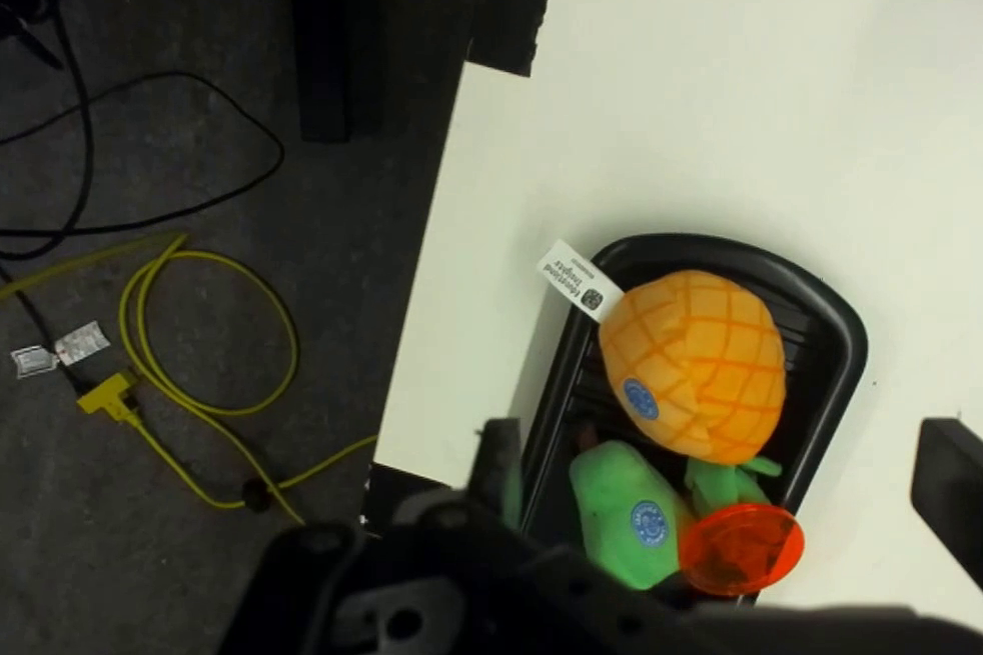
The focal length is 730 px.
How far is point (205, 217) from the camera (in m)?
1.200
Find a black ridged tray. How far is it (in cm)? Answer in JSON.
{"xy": [843, 337], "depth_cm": 37.2}
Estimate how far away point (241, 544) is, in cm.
139.4
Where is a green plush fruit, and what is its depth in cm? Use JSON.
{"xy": [626, 512], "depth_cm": 38.1}
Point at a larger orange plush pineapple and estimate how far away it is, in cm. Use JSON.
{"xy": [700, 367], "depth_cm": 31.6}
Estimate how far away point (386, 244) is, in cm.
122.0
